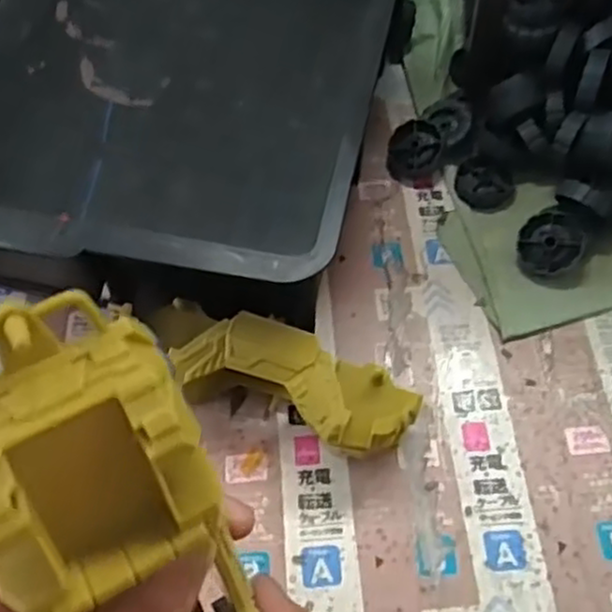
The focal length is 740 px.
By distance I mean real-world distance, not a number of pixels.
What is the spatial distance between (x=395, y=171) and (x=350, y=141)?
12.9 cm

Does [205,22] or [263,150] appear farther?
[205,22]

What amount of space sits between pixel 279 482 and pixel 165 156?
0.825 ft

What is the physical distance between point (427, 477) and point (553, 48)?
281mm

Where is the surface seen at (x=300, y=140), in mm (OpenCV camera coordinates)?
(-4, -118, 528)

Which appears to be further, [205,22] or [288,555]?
[205,22]

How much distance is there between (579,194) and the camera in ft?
1.52

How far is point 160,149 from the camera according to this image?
531mm

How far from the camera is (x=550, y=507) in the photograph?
1.303 ft

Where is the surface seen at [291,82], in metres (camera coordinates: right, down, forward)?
(-0.011, -0.168, 0.555)

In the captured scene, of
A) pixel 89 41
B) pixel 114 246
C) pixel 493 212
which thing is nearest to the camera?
pixel 114 246

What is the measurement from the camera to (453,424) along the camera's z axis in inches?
16.69

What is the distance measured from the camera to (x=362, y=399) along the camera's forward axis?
15.24 inches

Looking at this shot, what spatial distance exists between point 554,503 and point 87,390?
30.6 cm

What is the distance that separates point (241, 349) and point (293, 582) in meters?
0.12

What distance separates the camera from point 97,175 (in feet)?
1.70

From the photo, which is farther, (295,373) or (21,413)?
(295,373)

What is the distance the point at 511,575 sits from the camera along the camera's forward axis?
380mm

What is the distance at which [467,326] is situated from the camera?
17.89 inches

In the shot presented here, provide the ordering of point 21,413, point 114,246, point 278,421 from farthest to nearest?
1. point 278,421
2. point 114,246
3. point 21,413

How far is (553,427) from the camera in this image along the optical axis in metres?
0.42

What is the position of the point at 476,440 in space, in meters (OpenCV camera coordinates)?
(0.096, 0.075, 0.418)

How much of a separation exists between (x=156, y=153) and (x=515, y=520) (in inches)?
13.36
